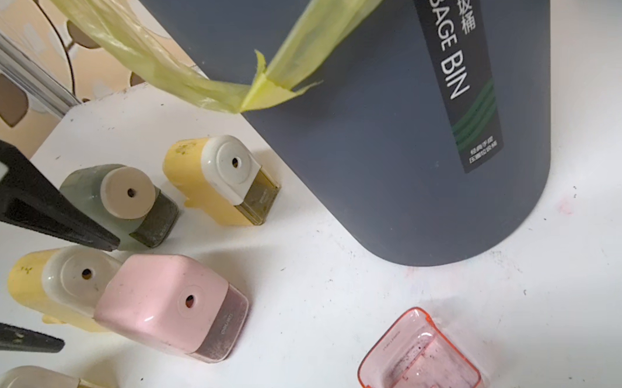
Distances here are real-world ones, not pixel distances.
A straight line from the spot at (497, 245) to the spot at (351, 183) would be 128 millimeters long.
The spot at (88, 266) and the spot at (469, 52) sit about 360 millimeters from each other.
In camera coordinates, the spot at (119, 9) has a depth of 188 millimeters.
